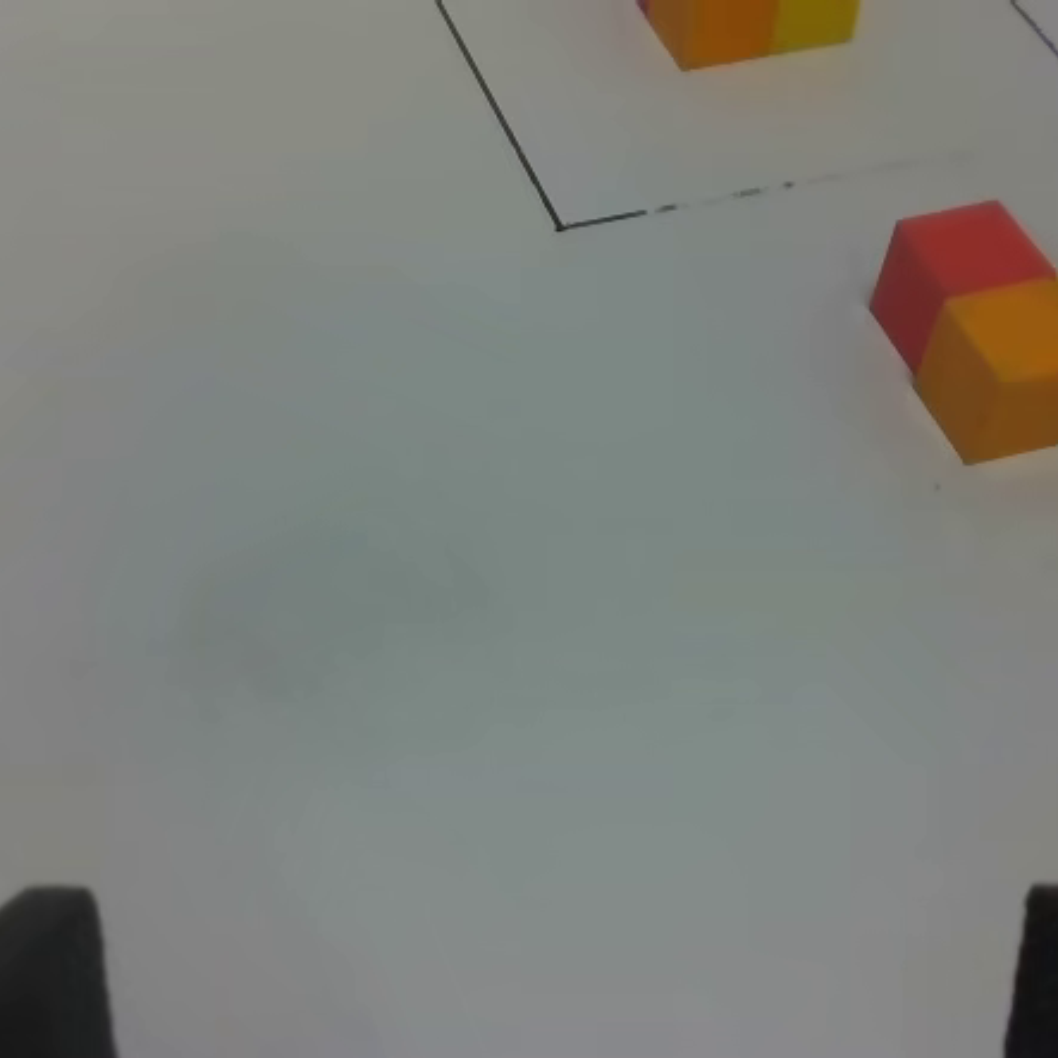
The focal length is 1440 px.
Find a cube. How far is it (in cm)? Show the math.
Location: (1016, 364)
Edge pixels: (994, 288), (1029, 449)
Apparent size = √((1029 − 994)² + (449 − 288)²) = 165 px
Physical size ≈ 5.3 cm
Depth = focal length × physical size / apparent size = 1440 × 5.3 / 165 = 46.3 cm
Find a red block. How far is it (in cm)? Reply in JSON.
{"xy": [975, 249], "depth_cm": 47.8}
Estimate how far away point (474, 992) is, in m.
0.36
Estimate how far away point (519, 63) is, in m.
0.60
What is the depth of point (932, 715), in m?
0.41
